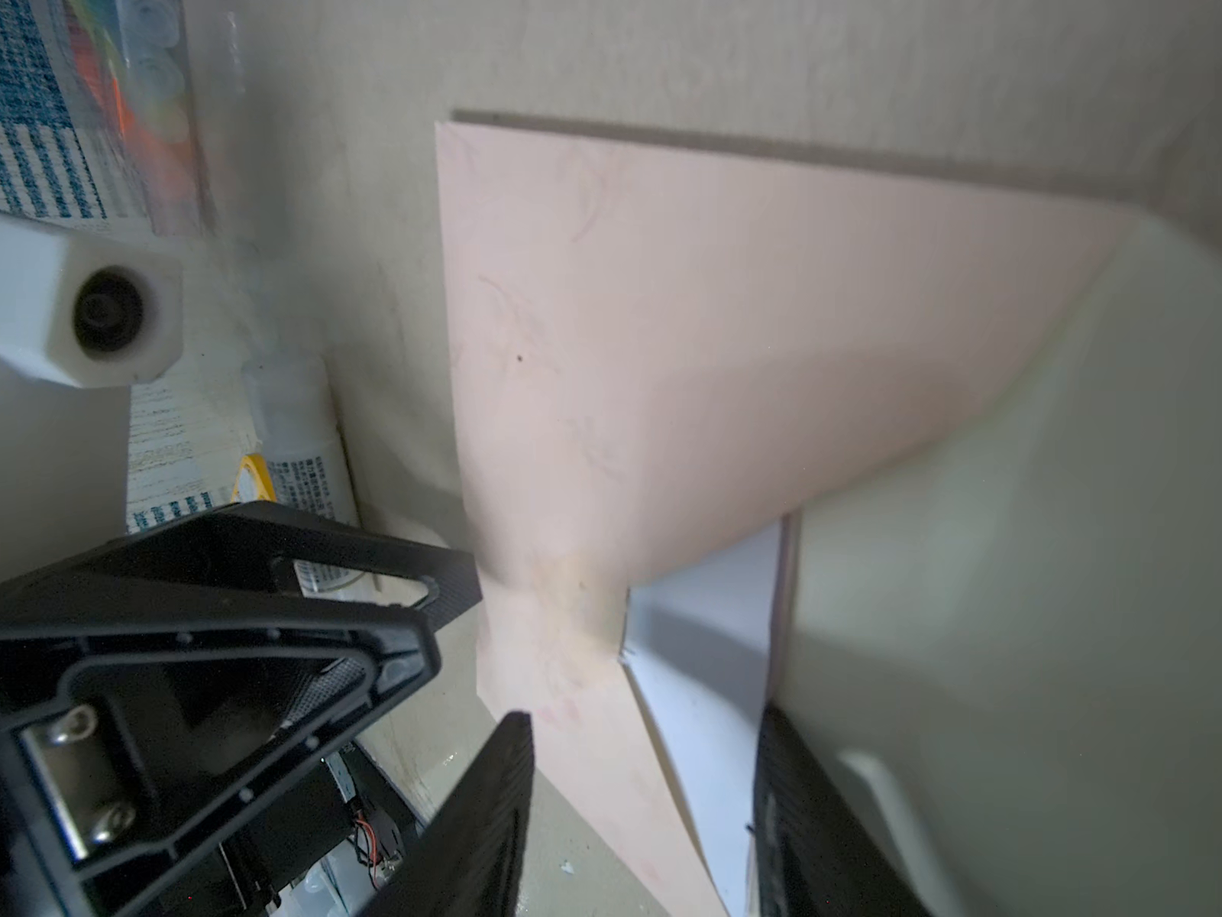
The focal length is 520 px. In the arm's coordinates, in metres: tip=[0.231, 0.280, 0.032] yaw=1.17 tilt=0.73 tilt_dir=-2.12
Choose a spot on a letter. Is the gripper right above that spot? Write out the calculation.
Letter: pixel (703, 627)
Going straight down, the gripper lands at: (684, 699)
Error right in the picture ≈ 0.004 m
Error up in the picture ≈ 0.018 m
Picture right, in the arm's axes = (cos(yaw), sin(yaw)) = (cos(1.17), sin(1.17)) = (0.390, 0.921)
Picture up, in the arm's axes = (-sin(yaw), cos(yaw)) = (-0.921, 0.390)
Move = error right · picture right + error up · picture up = 0.004 · (0.390, 0.921) + 0.018 · (-0.921, 0.390) = (-0.015, 0.011) m
New position = tip + move = (0.231, 0.280) + (-0.015, 0.011) = (0.216, 0.291) m
Distance to move = √((-0.015)² + 0.011²) = 0.019 m
Lined up (within 0.02 m)? 0.019 < 0.02, so yes
